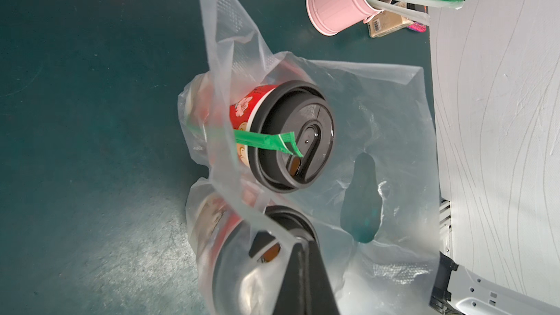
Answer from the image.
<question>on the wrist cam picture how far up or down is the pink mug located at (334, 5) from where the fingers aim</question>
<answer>8.7 centimetres up</answer>
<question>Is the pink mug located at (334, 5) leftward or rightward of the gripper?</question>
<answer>right</answer>
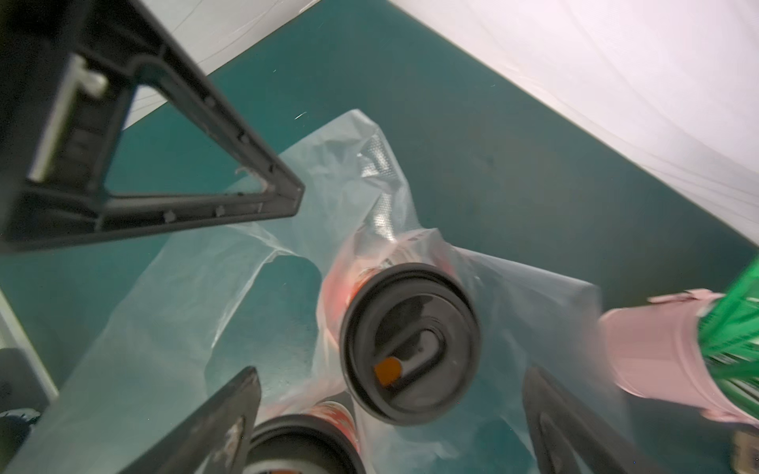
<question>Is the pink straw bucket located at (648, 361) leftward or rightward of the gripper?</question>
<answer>right</answer>
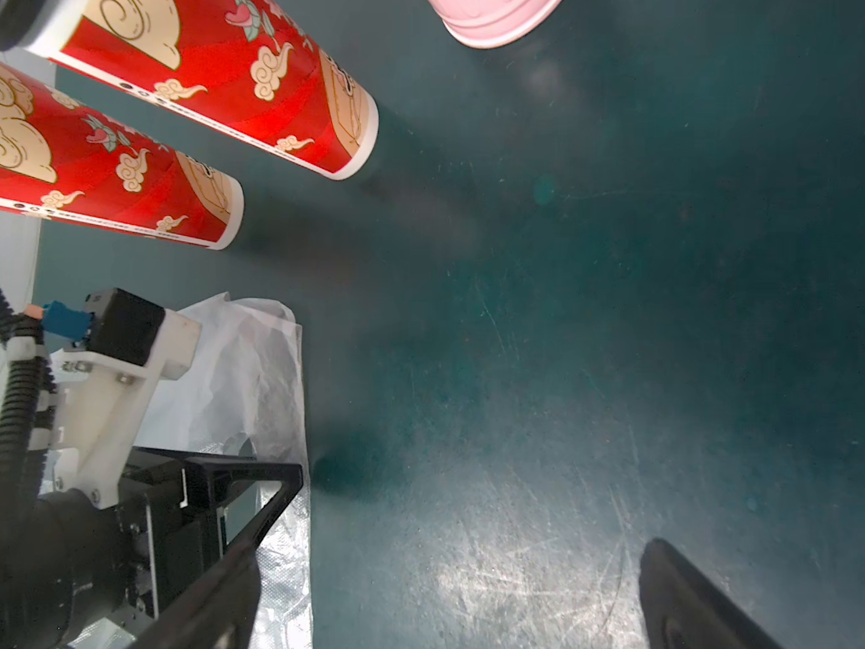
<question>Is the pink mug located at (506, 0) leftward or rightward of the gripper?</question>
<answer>right</answer>
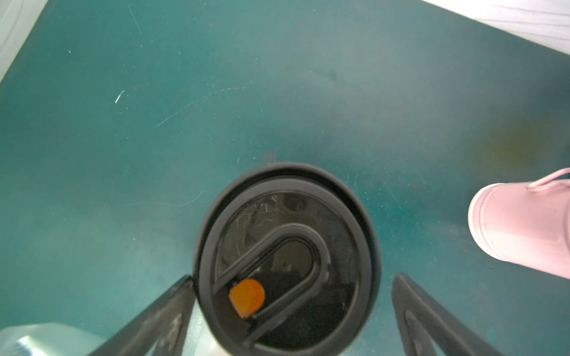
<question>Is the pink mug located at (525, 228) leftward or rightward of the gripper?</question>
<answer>right</answer>
